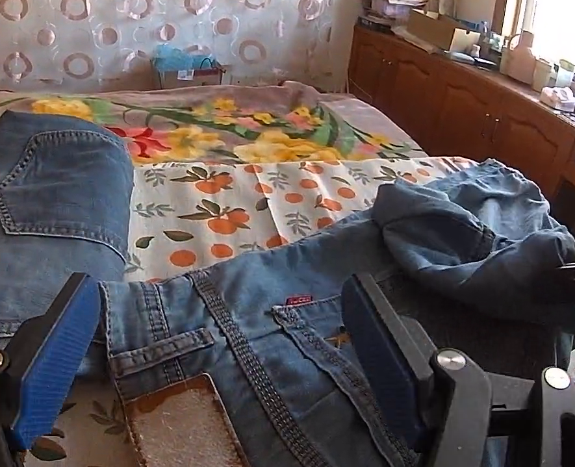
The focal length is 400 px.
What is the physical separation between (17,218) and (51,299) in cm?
8.2

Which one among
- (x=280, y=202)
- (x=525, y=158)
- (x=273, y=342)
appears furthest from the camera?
(x=525, y=158)

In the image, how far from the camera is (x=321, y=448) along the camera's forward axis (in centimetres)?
18.6

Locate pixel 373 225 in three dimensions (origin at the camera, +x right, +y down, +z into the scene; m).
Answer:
(0.074, -0.006, 0.337)

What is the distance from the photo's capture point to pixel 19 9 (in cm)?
132.8

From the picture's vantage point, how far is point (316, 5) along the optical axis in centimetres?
191.8

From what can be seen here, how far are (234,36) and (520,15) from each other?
1530mm

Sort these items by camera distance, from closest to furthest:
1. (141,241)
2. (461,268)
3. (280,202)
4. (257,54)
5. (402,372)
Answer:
(402,372), (461,268), (141,241), (280,202), (257,54)

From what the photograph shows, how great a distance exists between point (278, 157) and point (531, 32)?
1.365 meters

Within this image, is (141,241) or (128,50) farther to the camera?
(128,50)

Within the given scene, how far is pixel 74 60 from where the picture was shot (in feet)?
5.267

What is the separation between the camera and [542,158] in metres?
1.255

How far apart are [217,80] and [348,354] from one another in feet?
5.812

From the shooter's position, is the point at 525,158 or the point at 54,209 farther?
the point at 525,158

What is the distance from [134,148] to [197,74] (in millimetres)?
944

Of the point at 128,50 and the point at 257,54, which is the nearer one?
the point at 128,50

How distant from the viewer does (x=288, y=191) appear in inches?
16.34

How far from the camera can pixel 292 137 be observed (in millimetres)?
1167

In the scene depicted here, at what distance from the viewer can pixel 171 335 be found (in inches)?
8.40

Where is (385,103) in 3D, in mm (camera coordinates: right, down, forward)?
(549, -682, 2046)

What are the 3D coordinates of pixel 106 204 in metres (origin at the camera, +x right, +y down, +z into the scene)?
(-0.131, -0.019, 0.269)

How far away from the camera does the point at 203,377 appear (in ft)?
0.662

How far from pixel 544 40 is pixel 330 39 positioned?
1.205 metres
